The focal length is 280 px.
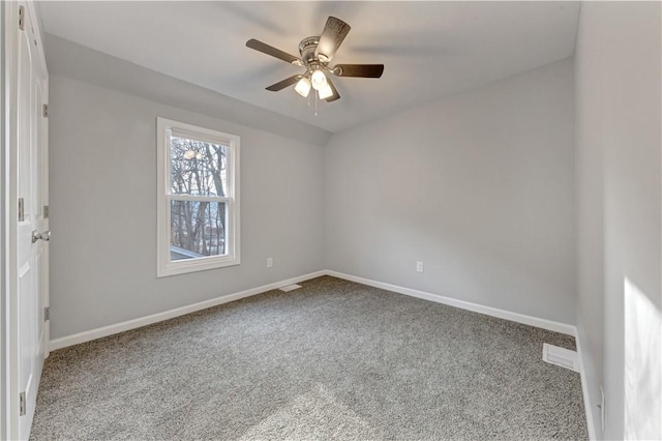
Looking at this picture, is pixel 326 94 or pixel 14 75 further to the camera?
pixel 326 94

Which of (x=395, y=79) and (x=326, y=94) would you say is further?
(x=395, y=79)

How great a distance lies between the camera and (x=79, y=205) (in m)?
2.34

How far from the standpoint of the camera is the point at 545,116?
257 cm

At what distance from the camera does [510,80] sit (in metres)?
2.75

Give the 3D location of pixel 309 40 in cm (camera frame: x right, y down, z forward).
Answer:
(-15, -131, 201)

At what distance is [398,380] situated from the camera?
1.85 meters

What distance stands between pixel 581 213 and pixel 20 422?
10.9 ft

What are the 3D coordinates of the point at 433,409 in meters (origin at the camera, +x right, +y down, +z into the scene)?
(0.59, 1.08, 1.59)

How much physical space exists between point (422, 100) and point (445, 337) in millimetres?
2603

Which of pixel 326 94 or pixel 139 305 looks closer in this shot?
pixel 326 94

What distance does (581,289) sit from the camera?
199 centimetres

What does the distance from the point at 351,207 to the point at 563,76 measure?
2734 mm

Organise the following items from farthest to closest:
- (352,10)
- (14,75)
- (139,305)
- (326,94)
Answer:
1. (139,305)
2. (326,94)
3. (352,10)
4. (14,75)

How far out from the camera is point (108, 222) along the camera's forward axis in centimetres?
250

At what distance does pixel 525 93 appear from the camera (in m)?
2.67

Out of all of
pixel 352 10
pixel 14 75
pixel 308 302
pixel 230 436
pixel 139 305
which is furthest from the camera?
pixel 308 302

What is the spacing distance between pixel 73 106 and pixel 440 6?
293cm

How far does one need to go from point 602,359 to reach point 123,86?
12.5 ft

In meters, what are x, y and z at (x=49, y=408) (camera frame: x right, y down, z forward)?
(-1.61, 1.07, 1.58)

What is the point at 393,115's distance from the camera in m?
3.67

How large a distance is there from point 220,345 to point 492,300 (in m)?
2.72

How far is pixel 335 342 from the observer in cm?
239
